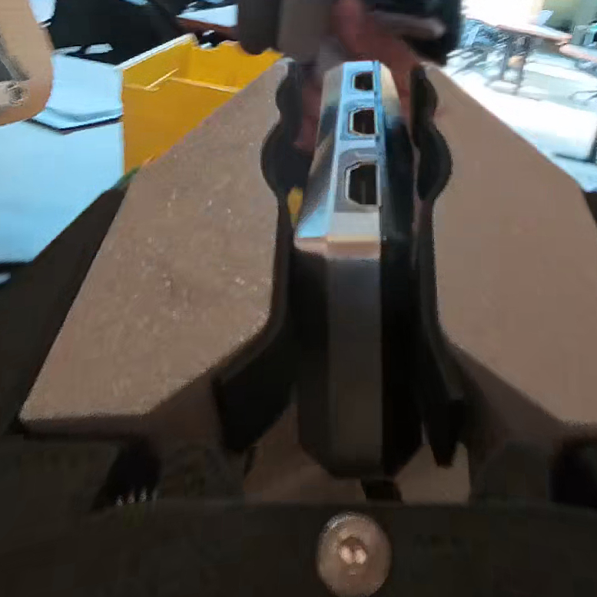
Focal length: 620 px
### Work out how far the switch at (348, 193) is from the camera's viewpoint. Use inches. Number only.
3.6

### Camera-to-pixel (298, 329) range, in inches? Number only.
3.6

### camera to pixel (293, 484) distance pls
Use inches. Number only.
10.6

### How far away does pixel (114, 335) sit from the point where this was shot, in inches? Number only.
3.1

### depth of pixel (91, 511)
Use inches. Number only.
2.6

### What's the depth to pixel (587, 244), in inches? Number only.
3.2

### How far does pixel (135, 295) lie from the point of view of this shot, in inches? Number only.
3.3

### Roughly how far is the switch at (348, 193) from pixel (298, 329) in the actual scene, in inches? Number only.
0.8

